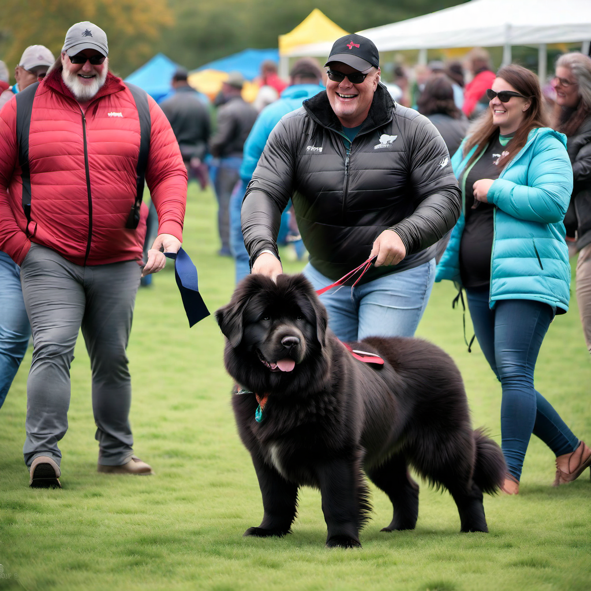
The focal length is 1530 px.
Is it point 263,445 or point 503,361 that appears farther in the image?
point 503,361

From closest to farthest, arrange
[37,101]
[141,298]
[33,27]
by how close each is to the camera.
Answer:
[37,101], [141,298], [33,27]

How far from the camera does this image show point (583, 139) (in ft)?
34.8

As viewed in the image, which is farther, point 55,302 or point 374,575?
point 55,302

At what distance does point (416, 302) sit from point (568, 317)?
1385 cm

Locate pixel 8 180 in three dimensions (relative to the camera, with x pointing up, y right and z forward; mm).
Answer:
(680, -1704, 9102)

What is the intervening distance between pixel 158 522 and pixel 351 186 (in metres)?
2.00

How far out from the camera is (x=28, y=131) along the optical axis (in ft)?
28.9

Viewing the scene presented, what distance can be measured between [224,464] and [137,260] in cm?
177

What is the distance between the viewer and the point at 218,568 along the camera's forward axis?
6.18m

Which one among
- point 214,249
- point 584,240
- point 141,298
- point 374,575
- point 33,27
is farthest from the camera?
point 33,27

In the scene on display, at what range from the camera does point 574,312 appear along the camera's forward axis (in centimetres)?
2220

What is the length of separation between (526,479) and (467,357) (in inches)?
264

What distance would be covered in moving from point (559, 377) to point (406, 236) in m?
8.61

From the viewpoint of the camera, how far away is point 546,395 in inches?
553

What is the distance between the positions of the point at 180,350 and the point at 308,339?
36.1ft

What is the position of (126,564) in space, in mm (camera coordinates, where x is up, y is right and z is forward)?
(-1106, -696, 6297)

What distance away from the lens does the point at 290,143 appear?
309 inches

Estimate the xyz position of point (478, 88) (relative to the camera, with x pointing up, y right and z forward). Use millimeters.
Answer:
(3040, 2684, 22531)

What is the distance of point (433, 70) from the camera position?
69.2ft

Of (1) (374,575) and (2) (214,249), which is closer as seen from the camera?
(1) (374,575)

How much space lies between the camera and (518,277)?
29.7ft

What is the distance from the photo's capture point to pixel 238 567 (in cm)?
623
